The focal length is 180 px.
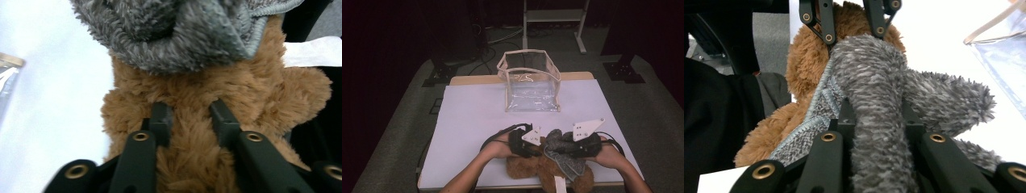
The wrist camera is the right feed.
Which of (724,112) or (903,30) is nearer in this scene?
(724,112)

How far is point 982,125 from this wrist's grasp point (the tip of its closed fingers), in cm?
20.2

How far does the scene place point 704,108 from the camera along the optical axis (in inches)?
9.81

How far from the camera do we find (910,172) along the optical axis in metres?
0.064

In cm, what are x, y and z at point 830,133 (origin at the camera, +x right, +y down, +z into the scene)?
(-1.0, 1.5, 7.1)

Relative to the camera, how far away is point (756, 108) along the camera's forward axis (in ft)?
1.072

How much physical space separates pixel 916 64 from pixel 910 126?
0.245 metres

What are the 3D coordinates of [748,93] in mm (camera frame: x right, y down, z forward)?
(-207, -5, 338)

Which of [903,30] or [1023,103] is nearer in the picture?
[1023,103]

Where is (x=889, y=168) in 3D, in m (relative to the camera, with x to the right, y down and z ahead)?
(0.012, 0.025, 0.061)

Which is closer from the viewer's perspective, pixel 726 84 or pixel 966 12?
pixel 726 84

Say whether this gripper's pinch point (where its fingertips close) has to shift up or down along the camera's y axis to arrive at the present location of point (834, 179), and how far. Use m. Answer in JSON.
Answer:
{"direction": "down", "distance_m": 0.017}

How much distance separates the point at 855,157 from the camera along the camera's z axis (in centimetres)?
6.6

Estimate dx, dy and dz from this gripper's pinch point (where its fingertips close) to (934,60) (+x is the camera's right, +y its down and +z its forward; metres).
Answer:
(0.127, -0.068, 0.186)

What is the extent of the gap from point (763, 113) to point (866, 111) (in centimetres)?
31.0

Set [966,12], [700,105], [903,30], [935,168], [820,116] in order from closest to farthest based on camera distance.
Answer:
[935,168] → [820,116] → [700,105] → [903,30] → [966,12]

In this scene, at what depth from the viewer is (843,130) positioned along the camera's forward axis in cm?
7.3

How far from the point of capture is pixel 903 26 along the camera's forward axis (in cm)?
35.0

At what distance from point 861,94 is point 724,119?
266 mm

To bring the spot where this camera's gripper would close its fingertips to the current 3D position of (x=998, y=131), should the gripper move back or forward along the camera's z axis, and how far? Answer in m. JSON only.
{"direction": "forward", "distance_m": 0.115}

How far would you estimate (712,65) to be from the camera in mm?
1134

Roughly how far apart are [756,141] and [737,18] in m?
0.351

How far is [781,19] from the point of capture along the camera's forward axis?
147.5 centimetres

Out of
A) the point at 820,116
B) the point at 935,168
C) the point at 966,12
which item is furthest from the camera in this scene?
the point at 966,12

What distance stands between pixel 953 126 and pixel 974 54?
0.288 meters

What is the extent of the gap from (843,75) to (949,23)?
0.366m

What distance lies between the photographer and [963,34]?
0.342m
